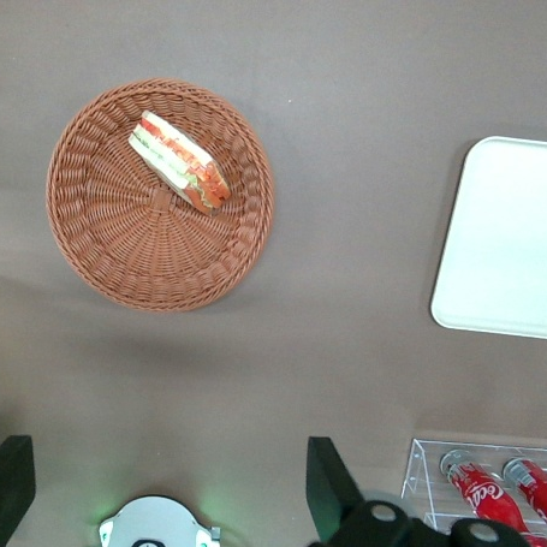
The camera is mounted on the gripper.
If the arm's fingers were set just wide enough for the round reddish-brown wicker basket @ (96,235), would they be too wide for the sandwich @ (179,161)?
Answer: yes
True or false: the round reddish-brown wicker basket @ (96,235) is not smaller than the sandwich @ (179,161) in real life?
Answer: true
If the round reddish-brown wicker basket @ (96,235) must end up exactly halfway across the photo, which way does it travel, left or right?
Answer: right
